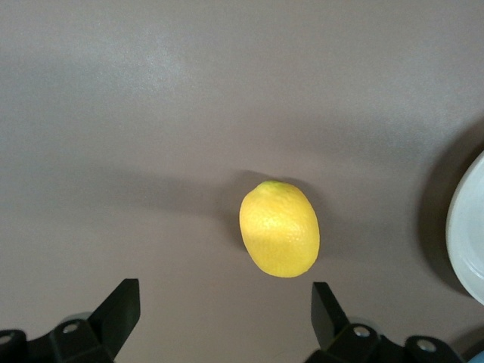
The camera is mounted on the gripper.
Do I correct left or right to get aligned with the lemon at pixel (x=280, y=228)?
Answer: right
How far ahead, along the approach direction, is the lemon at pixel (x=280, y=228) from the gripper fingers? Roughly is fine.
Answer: around 5 cm
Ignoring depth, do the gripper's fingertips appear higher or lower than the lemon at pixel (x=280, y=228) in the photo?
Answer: lower
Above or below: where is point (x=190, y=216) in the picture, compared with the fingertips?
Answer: above
